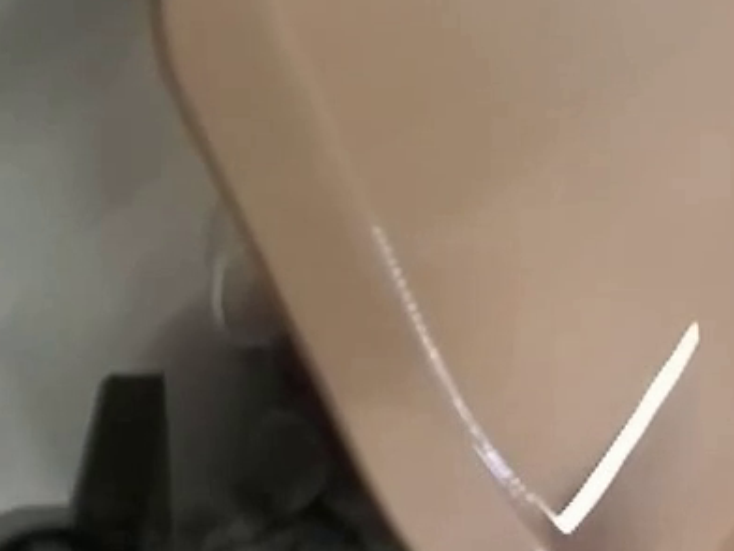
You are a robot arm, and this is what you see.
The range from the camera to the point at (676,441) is 19.1 centimetres.
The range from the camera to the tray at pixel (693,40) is 18.0 centimetres.
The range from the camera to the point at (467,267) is 15.7 centimetres.
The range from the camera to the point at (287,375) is 21.3 centimetres.
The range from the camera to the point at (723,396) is 19.7 centimetres.
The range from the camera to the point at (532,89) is 16.1 centimetres.
